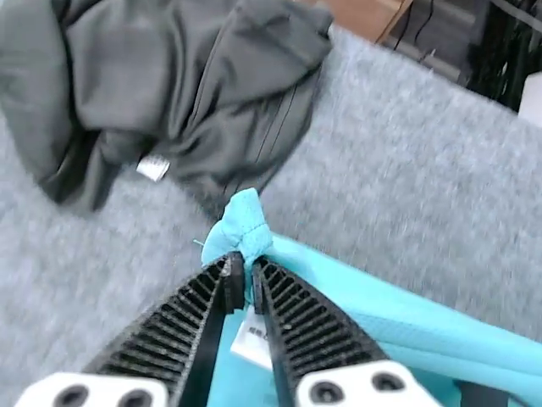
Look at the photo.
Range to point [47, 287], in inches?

~7.9 inches

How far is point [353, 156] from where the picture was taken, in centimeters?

~22.4 centimeters

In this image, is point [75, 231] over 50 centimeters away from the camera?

no

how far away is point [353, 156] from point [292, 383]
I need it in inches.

~6.5 inches

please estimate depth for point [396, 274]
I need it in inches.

~8.4 inches

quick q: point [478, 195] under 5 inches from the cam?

no

